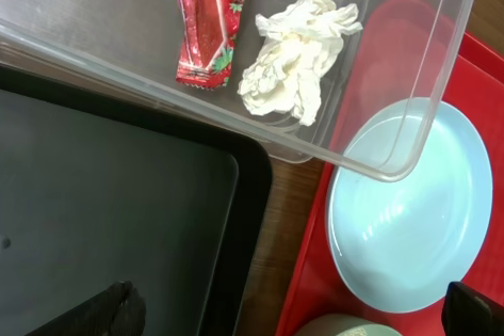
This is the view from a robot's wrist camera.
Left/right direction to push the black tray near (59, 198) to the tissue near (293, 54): right.
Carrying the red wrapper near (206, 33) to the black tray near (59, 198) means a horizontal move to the left in the frame.
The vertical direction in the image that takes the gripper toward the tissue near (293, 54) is up.
